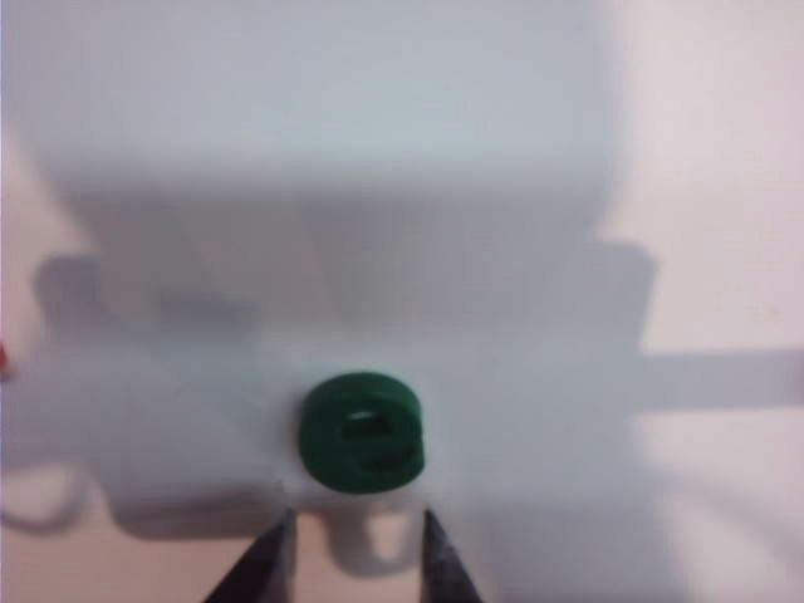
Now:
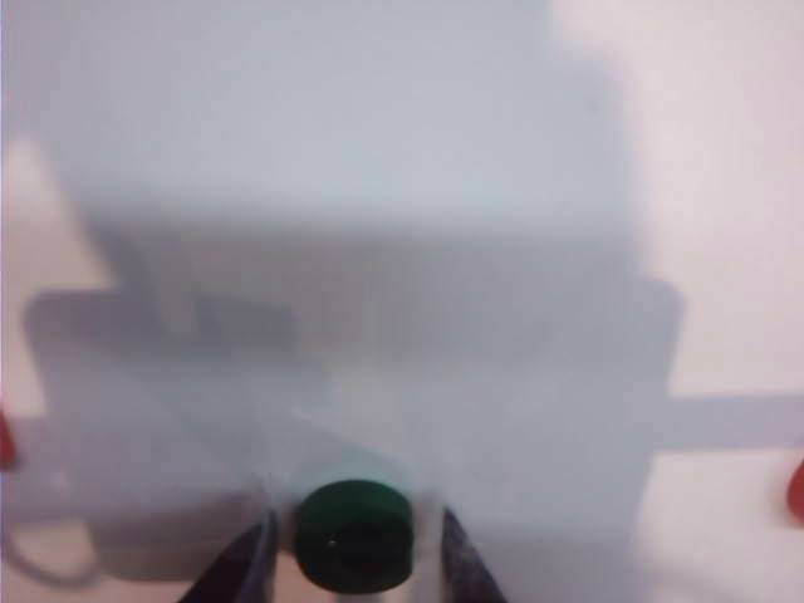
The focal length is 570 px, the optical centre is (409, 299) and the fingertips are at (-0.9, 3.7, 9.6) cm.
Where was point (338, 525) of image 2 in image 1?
[343, 416]
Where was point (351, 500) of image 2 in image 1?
[353, 391]
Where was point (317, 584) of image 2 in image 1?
[324, 488]
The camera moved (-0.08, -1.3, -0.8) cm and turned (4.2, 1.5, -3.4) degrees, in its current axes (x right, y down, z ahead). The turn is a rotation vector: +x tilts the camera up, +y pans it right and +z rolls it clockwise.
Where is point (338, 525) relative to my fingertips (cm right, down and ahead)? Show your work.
In image 1: (343, 416)
Lens distortion: small
Without the rotation = (343, 416) rotated by (-4.2, -1.5, 3.4) degrees = (318, 456)
Parallax in y = 456 - 525 = -69 px
Pixels from centre = 456 - 299 = 157 px
Depth = (focal length * move down - pixels from centre * move ahead) / parallax = (570 * (-1.3) - 157 * (-0.8)) / (-69) = (-741 - (-125.6)) / (-69) = -615.4 / (-69) = 8.9 cm
Right of the camera = (x - centre x) * depth / focal length = (338 - 409) * 8.9 / 570 = -1.1 cm
Down from the camera = (y - centre y) * depth / focal length = (525 - 299) * 8.9 / 570 = 3.5 cm
Offset = (right, down, depth) - fingertips = (-1.1, 3.5, 8.9) - (-0.9, 3.7, 9.6) = (-0.2, -0.2, -0.7) cm
Between the fingers? yes
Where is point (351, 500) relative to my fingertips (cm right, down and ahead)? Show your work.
In image 1: (353, 391)
Lens distortion: small
Without the rotation = (353, 391) rotated by (-4.2, -1.5, 3.4) degrees = (330, 431)
Parallax in y = 431 - 500 = -69 px
Pixels from centre = 431 - 299 = 132 px
Depth = (focal length * move down - pixels from centre * move ahead) / parallax = (570 * (-1.3) - 132 * (-0.8)) / (-69) = (-741 - (-105.6)) / (-69) = -635.4 / (-69) = 9.2 cm
Right of the camera = (x - centre x) * depth / focal length = (351 - 409) * 9.2 / 570 = -0.9 cm
Down from the camera = (y - centre y) * depth / focal length = (500 - 299) * 9.2 / 570 = 3.2 cm
Offset = (right, down, depth) - fingertips = (-0.9, 3.2, 9.2) - (-0.9, 3.7, 9.6) = (0.0, -0.5, -0.4) cm
Between the fingers? yes
